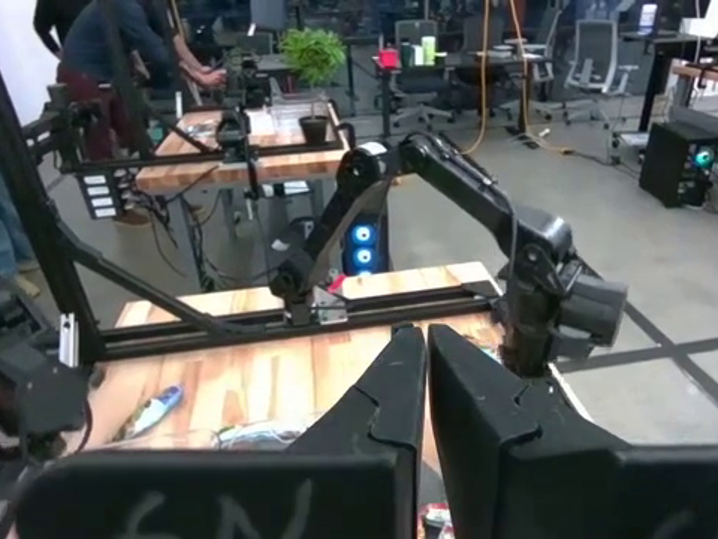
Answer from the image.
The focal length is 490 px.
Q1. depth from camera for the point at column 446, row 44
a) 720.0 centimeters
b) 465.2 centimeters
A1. b)

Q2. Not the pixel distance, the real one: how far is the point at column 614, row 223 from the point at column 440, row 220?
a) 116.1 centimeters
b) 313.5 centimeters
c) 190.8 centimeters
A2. a)

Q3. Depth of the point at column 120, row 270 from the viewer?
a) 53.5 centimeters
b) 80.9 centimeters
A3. b)

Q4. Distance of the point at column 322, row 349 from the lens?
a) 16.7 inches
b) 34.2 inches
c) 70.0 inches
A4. b)

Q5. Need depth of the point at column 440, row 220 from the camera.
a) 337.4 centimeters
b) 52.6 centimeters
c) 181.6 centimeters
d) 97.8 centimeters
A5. a)

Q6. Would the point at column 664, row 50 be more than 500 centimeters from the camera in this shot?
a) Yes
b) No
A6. b)

